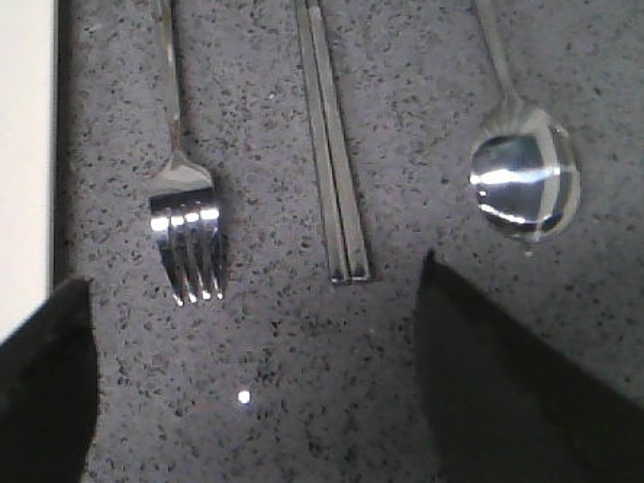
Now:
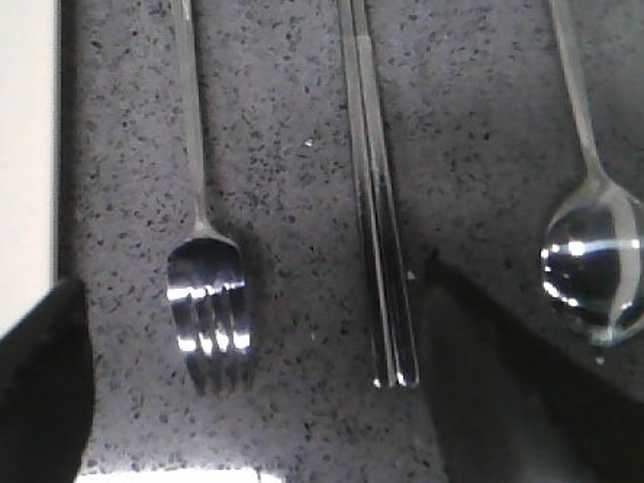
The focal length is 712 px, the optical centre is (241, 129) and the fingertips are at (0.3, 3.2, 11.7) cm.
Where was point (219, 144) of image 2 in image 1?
[194, 102]
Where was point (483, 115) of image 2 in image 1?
[418, 65]
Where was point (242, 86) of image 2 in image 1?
[214, 55]
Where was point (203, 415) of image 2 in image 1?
[183, 322]
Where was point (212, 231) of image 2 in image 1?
[189, 171]
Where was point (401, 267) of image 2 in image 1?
[351, 187]
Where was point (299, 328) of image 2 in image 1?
[265, 244]
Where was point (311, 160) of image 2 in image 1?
[273, 109]
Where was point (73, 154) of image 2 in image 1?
[68, 117]
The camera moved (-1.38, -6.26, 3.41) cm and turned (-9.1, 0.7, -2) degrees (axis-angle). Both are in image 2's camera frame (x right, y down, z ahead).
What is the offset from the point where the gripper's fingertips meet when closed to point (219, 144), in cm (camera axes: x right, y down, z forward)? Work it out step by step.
In image 1: (194, 102)
Lens distortion: small
Corrected for the turn = (194, 102) rotated by (9.1, -0.7, 2) degrees = (187, -15)
Disparity in y = -15 - 144 = -159 px
Pixels from centre = -15 - 129 = -144 px
Depth = (focal length * move down - pixels from centre * move ahead) / disparity = (712 * (-6.26) - (-144) * 3.41) / (-159) = (-4457.12 - (-491.04)) / (-159) = -3966.08 / (-159) = 24.9 cm
Right of the camera = (x - centre x) * depth / focal length = (219 - 241) * 24.9 / 712 = -0.8 cm
Down from the camera = (y - centre y) * depth / focal length = (144 - 129) * 24.9 / 712 = 0.5 cm
From the fingertips = (right, down, depth) - fingertips = (-0.8, 0.5, 24.9) - (0.3, 3.2, 11.7) = (-1.1, -2.7, 13.2) cm
If I closed now, would that point be between the fingertips? no
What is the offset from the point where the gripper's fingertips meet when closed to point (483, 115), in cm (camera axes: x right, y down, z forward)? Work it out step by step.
In image 1: (418, 65)
Lens distortion: small
Corrected for the turn = (418, 65) rotated by (9.1, -0.7, 2) degrees = (418, -45)
Disparity in y = -45 - 115 = -160 px
Pixels from centre = -45 - 129 = -174 px
Depth = (focal length * move down - pixels from centre * move ahead) / disparity = (712 * (-6.26) - (-174) * 3.41) / (-160) = (-4457.12 - (-593.34)) / (-160) = -3863.78 / (-160) = 24.1 cm
Right of the camera = (x - centre x) * depth / focal length = (483 - 241) * 24.1 / 712 = 8.2 cm
Down from the camera = (y - centre y) * depth / focal length = (115 - 129) * 24.1 / 712 = -0.5 cm
From the fingertips = (right, down, depth) - fingertips = (8.2, -0.5, 24.1) - (0.3, 3.2, 11.7) = (7.9, -3.7, 12.4) cm
If I closed now, would that point be between the fingertips? no
